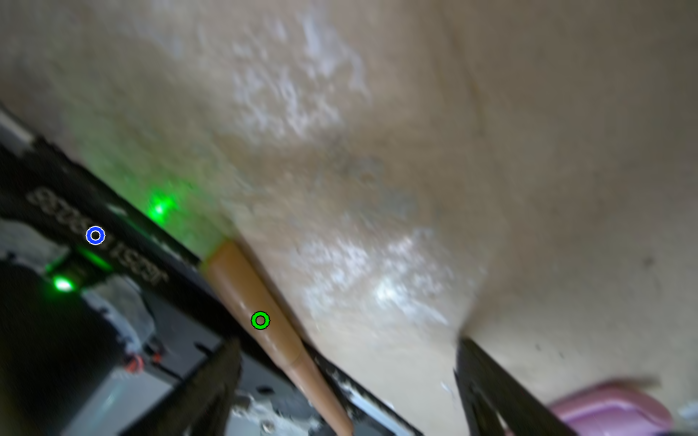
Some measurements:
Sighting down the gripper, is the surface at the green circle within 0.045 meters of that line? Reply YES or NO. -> YES.
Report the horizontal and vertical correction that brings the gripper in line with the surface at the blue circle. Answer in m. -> Left: 0.089 meters, up: 0.043 meters.
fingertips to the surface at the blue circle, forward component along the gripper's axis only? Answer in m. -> 0.014 meters.
